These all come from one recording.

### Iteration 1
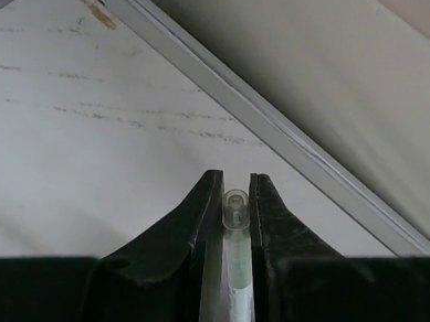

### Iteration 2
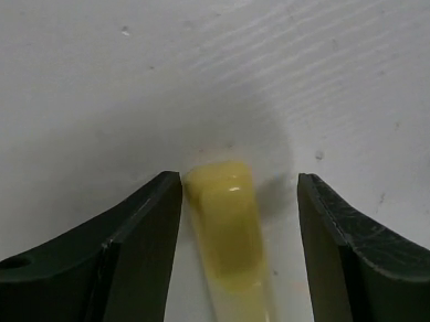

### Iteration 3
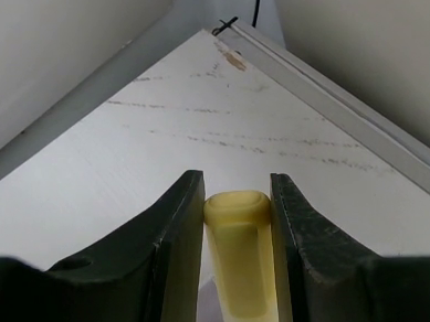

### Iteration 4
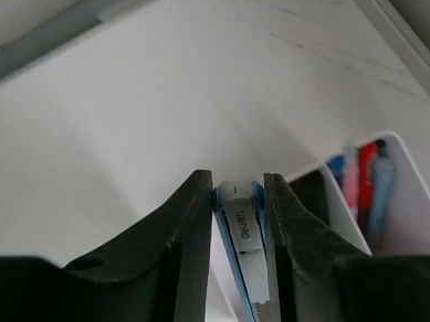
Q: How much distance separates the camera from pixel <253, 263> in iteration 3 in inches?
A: 5.5
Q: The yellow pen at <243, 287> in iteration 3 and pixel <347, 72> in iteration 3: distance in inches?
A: 14.0
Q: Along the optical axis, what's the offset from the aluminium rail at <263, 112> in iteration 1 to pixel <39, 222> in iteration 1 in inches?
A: -4.1
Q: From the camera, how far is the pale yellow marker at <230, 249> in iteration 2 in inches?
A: 6.2
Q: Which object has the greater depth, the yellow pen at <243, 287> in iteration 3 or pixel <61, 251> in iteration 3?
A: pixel <61, 251> in iteration 3
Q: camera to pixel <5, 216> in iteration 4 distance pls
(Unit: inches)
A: 15.2
